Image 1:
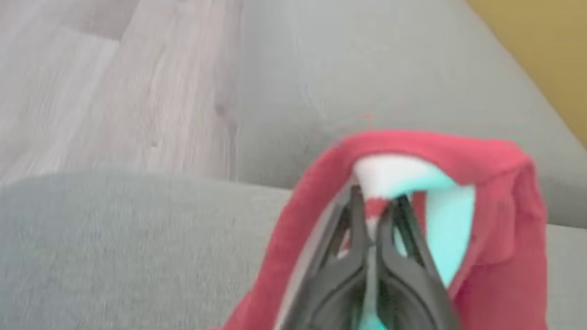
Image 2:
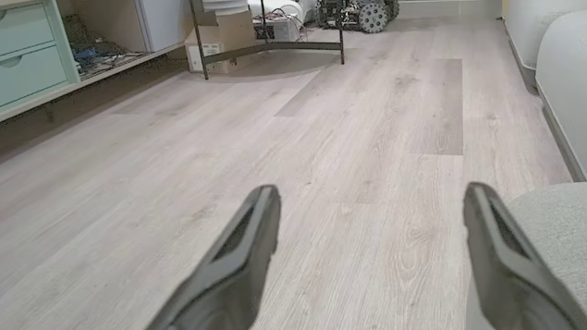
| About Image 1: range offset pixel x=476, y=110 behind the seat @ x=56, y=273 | 346 mm. |
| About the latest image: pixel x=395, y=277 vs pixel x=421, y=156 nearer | Pixel x=395, y=277. |
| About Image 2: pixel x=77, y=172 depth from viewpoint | 1565 mm. |
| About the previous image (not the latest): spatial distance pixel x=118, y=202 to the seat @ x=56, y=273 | 74 mm. |
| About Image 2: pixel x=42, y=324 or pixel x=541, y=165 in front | Pixel x=42, y=324. |
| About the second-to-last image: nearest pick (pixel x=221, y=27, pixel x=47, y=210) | Pixel x=47, y=210. |
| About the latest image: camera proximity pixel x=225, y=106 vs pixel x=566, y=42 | Pixel x=566, y=42. |
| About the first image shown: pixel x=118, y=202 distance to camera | 385 mm. |
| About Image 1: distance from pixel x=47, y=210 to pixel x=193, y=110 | 683 mm. |
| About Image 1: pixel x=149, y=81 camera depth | 1059 mm. |
